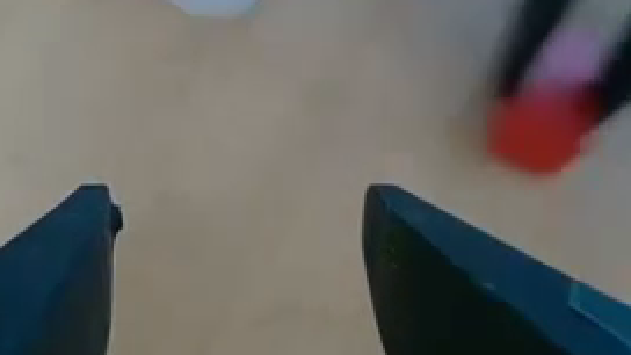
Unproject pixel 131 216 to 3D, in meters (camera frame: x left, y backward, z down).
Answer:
(0.074, -0.298, 0.016)

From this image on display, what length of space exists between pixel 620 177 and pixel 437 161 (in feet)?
0.261

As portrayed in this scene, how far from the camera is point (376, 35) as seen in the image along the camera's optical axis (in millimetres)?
335

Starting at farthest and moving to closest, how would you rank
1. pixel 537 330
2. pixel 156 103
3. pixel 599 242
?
pixel 599 242 > pixel 156 103 > pixel 537 330

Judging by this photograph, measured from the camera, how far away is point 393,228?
9.9cm

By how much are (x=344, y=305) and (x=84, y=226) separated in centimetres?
23.3

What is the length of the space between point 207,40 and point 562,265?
0.567 ft

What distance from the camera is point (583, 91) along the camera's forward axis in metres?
0.320

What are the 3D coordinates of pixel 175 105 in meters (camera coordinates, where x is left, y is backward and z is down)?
(0.059, -0.309, -0.030)

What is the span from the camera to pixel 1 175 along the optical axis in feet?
0.940

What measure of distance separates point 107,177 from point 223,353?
0.272ft

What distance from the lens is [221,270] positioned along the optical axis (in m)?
0.304

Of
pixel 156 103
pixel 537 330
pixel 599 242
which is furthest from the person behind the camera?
pixel 599 242

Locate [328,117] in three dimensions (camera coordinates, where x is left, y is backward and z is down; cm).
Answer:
(-0.4, -32.4, -2.6)

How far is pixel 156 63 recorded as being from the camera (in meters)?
0.309

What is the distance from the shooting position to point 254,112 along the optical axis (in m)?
0.317

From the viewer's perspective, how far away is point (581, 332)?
0.073m

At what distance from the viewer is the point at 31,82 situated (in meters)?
0.295

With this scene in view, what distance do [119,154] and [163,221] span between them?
0.033 metres

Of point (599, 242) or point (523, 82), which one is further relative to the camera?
point (599, 242)

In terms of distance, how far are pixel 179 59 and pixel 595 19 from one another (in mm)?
188

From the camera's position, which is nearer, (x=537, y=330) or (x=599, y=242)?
(x=537, y=330)
